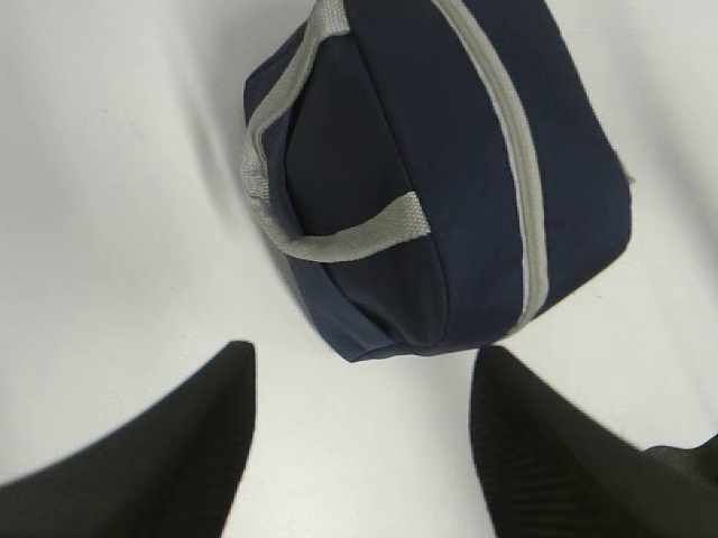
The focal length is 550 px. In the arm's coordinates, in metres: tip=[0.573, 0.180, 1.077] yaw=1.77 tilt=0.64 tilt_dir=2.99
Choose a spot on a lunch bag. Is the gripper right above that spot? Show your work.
Lunch bag: at (450, 167)
Where the gripper would land: (260, 380)
Offset right in the image ≈ 0.063 m
Offset up in the image ≈ 0.096 m
Image right, in the arm's axes = (cos(yaw), sin(yaw)) = (cos(1.77), sin(1.77)) = (-0.198, 0.980)
Image up, in the arm's axes = (-sin(yaw), cos(yaw)) = (-0.980, -0.198)
Move = offset right * image right + offset up * image up = 0.063 * (-0.198, 0.980) + 0.096 * (-0.980, -0.198) = (-0.107, 0.043) m
Goal = tip + move = (0.573, 0.180) + (-0.107, 0.043) = (0.466, 0.223) m
Length of the move = sqrt((-0.107)^2 + 0.043^2) = 0.115 m
Lined up (within 0.02 m)? 0.115 >= 0.02, so no
